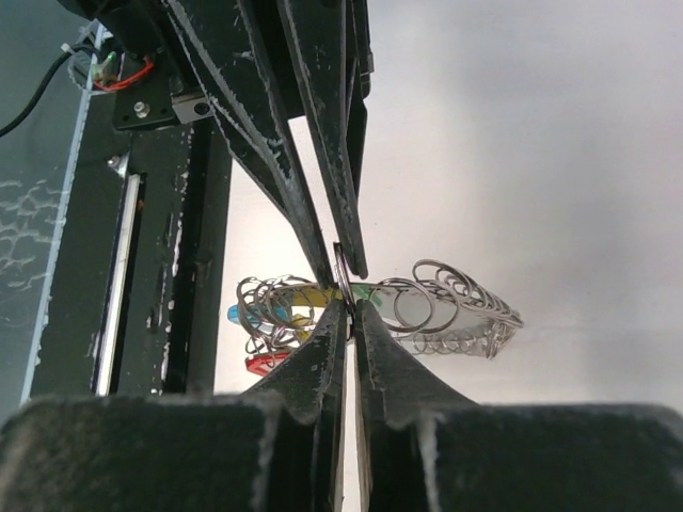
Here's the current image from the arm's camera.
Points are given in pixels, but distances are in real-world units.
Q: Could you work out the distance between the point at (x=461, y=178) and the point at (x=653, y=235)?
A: That's roughly 12.8 cm.
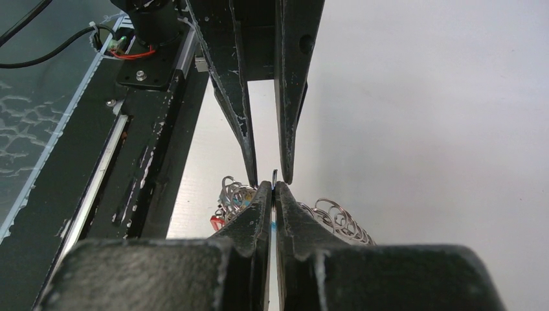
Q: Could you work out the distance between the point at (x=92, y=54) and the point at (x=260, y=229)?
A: That's roughly 44.8 cm.
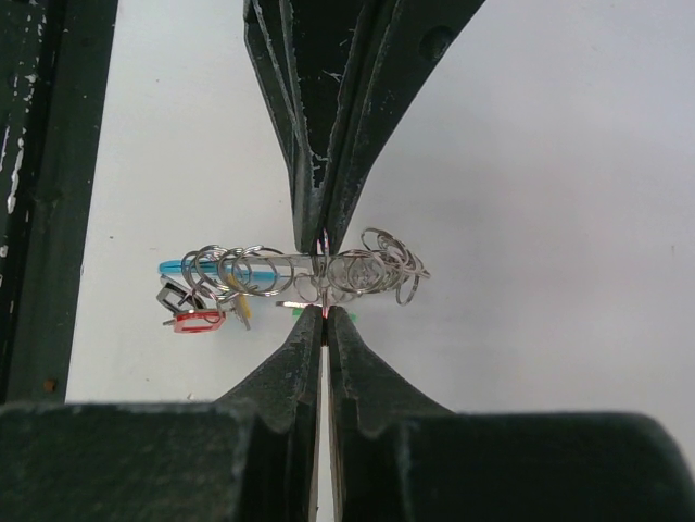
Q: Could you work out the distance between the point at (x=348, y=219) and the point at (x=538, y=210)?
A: That's roughly 32.2 cm.
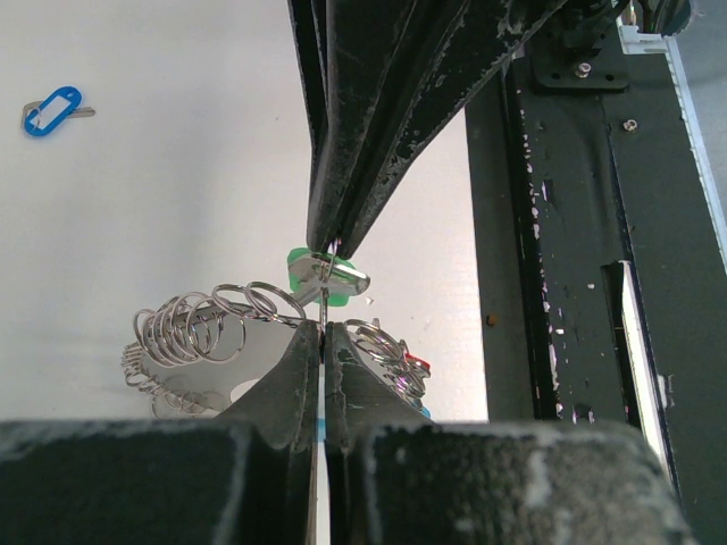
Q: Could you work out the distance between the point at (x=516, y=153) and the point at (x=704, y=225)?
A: That's roughly 13.2 cm.
